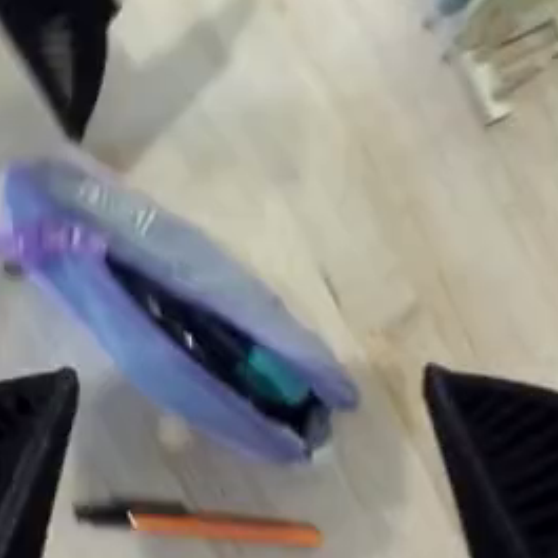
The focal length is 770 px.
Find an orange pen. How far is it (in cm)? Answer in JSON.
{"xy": [169, 519], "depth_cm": 44.4}
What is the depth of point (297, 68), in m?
0.468
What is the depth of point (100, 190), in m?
0.404
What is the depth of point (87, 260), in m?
0.362
